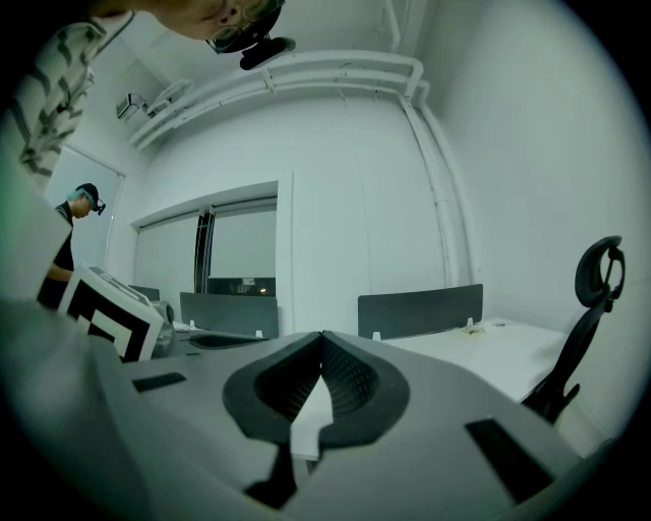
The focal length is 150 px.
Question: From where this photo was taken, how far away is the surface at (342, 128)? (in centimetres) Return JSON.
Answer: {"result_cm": 102.2}

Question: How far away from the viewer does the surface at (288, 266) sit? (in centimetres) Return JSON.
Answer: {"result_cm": 90.1}

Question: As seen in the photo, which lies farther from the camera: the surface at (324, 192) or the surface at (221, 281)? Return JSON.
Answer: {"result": "surface at (221, 281)"}

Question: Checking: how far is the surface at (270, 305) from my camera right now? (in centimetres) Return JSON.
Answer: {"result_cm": 79.7}

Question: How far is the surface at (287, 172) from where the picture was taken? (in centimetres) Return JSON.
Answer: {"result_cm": 98.1}

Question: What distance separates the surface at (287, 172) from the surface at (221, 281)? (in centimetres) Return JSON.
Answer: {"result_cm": 98.1}

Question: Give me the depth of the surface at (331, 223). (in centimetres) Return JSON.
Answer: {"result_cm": 93.1}

